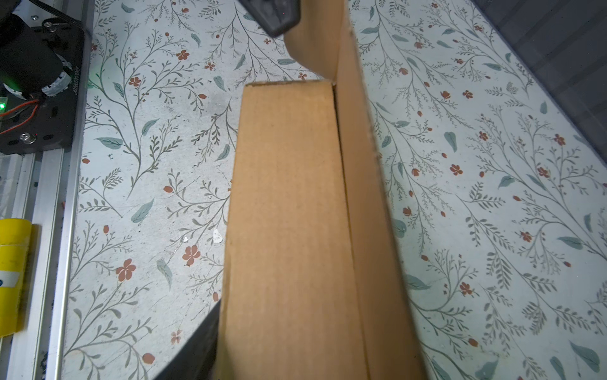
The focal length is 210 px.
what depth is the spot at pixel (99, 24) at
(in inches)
about 13.2 in
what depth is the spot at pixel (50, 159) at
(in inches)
about 9.9 in
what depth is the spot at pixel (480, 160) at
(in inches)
about 12.0 in
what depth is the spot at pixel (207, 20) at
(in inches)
about 14.1 in
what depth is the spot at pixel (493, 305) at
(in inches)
about 9.3 in
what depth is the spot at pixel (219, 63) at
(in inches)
about 12.9 in
